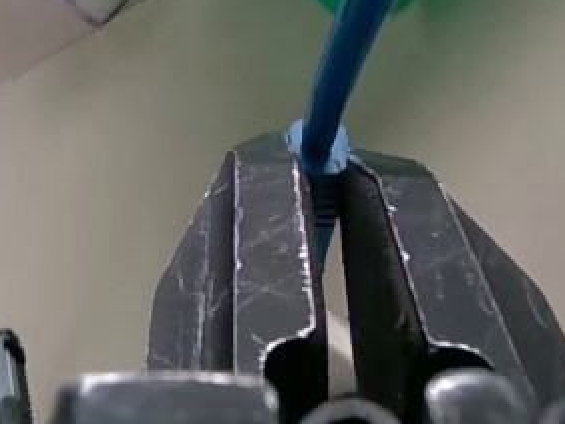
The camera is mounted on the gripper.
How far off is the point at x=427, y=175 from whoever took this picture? 8.6 centimetres
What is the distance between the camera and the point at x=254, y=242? 7.4 centimetres
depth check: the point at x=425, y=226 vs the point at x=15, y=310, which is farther the point at x=15, y=310
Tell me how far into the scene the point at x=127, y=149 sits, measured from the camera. 31.3 centimetres
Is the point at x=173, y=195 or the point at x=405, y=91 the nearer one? the point at x=405, y=91
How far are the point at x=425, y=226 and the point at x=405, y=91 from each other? 15.5 centimetres
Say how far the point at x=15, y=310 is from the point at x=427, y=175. 26.8 centimetres
